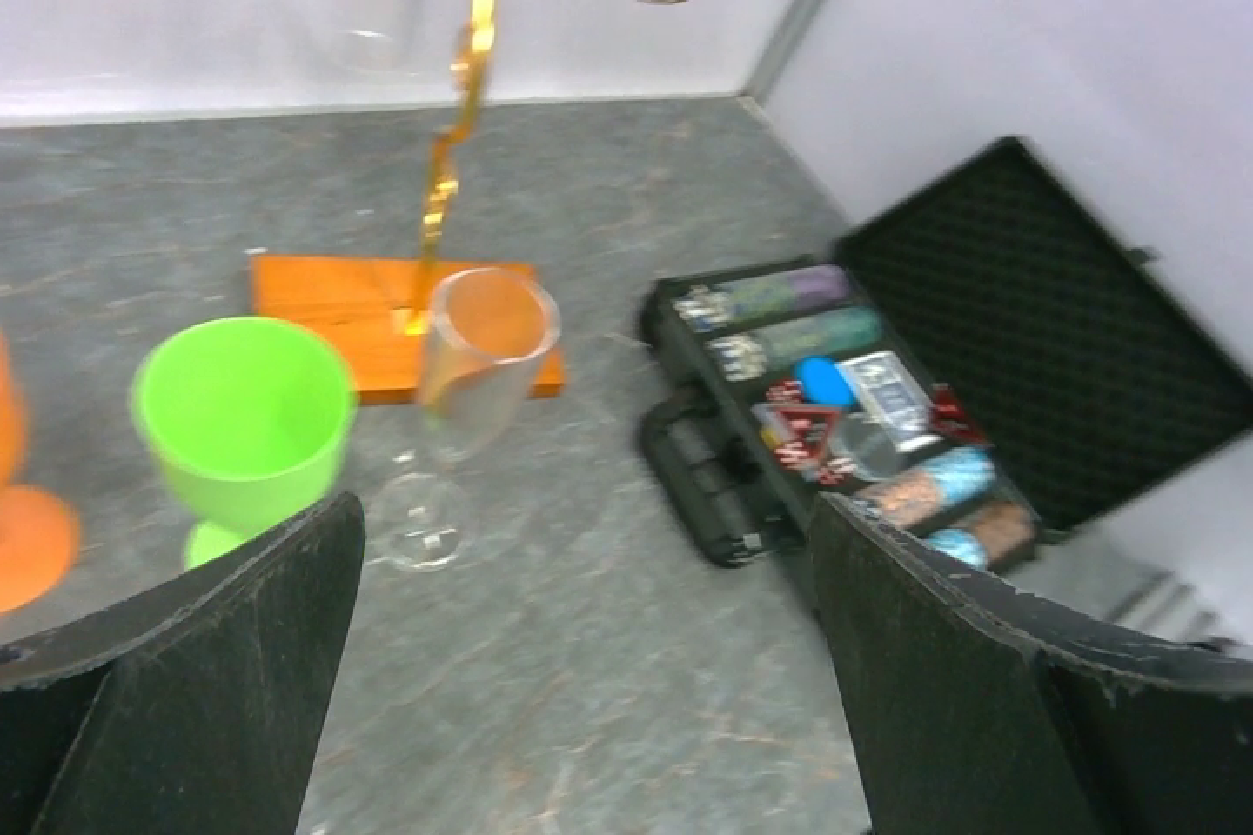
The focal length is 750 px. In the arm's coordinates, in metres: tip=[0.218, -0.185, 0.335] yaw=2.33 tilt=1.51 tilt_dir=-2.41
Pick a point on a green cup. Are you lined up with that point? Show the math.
Green cup: at (242, 387)
Spot straight below the gripper: (393, 795)
Error right in the picture: about -0.108 m
Error up in the picture: about 0.151 m
Picture right, in the arm's axes = (cos(yaw), sin(yaw)) = (cos(2.33), sin(2.33)) = (-0.688, 0.725)
Picture up, in the arm's axes = (-sin(yaw), cos(yaw)) = (-0.725, -0.688)
Move = error right * picture right + error up * picture up = -0.108 * (-0.688, 0.725) + 0.151 * (-0.725, -0.688) = (-0.035, -0.182) m
Goal = tip + move = (0.218, -0.185) + (-0.035, -0.182) = (0.183, -0.367) m
Length of the move = sqrt((-0.035)^2 + (-0.182)^2) = 0.185 m
Lined up (within 0.02 m)? 0.185 >= 0.02, so no
